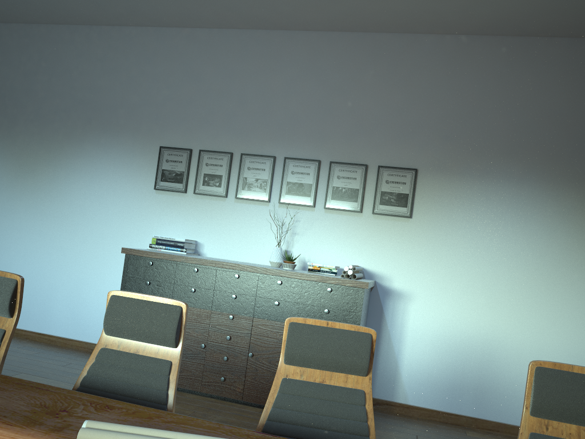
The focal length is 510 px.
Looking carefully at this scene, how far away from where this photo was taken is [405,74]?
503cm

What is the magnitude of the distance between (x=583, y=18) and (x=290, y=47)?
2706mm

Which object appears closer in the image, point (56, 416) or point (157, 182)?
point (56, 416)

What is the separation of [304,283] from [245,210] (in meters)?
1.31

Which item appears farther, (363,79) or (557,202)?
(363,79)

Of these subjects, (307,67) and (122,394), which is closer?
(122,394)

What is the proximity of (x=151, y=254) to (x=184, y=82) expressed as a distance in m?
2.06

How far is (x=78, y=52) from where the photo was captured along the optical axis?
5.92 meters

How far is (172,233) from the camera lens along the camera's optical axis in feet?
18.1

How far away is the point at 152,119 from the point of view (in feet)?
18.5

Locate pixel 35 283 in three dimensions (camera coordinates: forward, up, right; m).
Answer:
(5.89, -0.48, -3.00)

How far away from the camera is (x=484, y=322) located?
15.6 ft

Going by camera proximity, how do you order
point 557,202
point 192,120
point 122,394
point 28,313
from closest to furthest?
point 122,394 → point 557,202 → point 192,120 → point 28,313

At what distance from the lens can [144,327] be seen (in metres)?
2.21

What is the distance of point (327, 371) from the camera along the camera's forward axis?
2.16 meters

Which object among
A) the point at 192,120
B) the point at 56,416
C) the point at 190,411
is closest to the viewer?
the point at 56,416

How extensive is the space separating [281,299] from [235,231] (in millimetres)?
1214

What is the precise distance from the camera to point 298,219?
5.21 meters

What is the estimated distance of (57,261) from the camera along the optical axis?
19.2 ft

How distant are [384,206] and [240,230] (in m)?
1.51

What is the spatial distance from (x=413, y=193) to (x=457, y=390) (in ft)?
6.27

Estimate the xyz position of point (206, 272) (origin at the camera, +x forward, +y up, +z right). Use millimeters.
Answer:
(4625, -274, -786)

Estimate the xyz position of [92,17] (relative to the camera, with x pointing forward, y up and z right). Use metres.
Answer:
(5.67, 2.53, -2.24)
